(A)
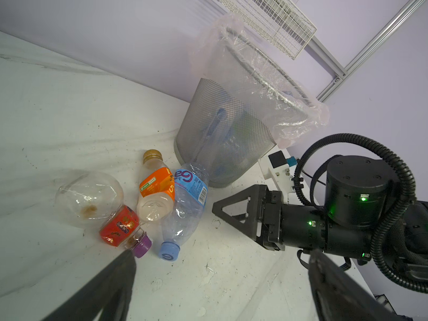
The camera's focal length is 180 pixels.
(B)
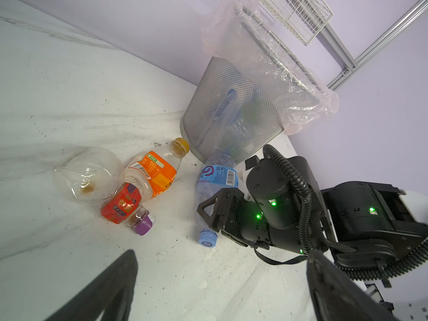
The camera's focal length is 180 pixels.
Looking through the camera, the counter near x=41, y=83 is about 13.8 in away.
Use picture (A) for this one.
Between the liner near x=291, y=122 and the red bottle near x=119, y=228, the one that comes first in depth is the red bottle.
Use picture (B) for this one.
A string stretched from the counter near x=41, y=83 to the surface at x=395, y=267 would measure 22.5 in.
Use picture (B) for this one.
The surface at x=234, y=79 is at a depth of 12.9 in.
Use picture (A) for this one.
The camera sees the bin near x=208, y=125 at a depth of 15.0 in.
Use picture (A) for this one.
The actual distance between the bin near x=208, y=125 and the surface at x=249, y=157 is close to 4.7 in.
